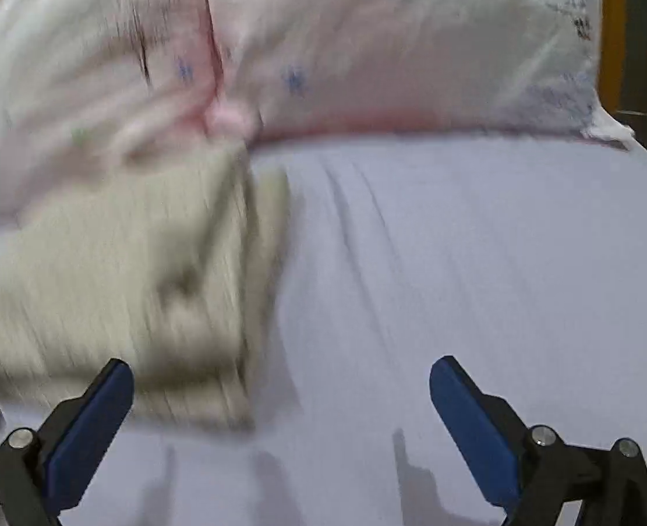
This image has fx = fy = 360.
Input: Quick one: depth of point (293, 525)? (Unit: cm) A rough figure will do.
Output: 12 centimetres
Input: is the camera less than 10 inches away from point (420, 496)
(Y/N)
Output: Y
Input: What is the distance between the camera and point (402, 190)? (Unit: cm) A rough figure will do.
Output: 27 centimetres
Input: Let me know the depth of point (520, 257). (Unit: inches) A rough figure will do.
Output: 8 inches
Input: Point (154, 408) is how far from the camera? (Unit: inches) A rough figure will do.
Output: 6 inches
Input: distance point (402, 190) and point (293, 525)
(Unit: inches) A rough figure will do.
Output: 9 inches
